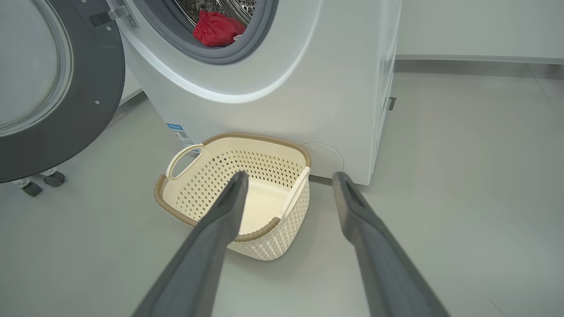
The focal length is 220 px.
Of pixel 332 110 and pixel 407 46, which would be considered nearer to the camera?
pixel 332 110

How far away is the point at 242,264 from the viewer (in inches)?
16.35

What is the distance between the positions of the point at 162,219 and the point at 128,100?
0.880 m

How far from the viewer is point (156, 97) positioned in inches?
21.28

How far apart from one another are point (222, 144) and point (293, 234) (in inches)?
10.63

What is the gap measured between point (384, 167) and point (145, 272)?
1.923ft

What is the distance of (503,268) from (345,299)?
254 millimetres

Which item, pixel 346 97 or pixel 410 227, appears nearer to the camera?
pixel 346 97

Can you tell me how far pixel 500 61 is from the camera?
2.321 ft

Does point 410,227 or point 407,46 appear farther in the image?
point 407,46

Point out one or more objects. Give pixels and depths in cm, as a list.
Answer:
- washing machine door (53, 87): 35.1 cm
- washer (343, 70): 30.9 cm

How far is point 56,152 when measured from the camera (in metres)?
0.387

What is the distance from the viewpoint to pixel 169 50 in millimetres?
444

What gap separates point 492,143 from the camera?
50.2 centimetres

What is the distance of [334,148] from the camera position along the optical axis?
42.1 cm

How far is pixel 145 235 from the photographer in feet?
1.696

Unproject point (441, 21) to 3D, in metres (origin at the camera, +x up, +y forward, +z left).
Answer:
(0.489, 0.649, -0.505)

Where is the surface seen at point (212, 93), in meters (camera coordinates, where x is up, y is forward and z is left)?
(0.180, 0.469, 0.152)
